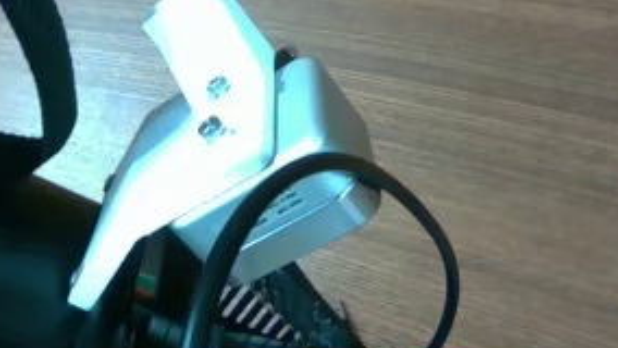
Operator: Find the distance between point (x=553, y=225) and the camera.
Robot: 15.9 inches from the camera.
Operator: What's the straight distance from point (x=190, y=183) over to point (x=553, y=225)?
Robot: ~11.5 inches
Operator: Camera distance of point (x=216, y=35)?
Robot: 6.3 inches or so.
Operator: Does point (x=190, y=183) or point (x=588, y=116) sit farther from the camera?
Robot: Point (x=588, y=116) is the more distant one.
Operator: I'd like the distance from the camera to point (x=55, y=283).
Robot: About 6.8 inches.
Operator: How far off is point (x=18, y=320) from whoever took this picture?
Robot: About 6.7 inches from the camera.
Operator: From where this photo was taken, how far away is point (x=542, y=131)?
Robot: Roughly 16.5 inches.
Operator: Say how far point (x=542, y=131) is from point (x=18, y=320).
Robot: Looks like 12.8 inches.
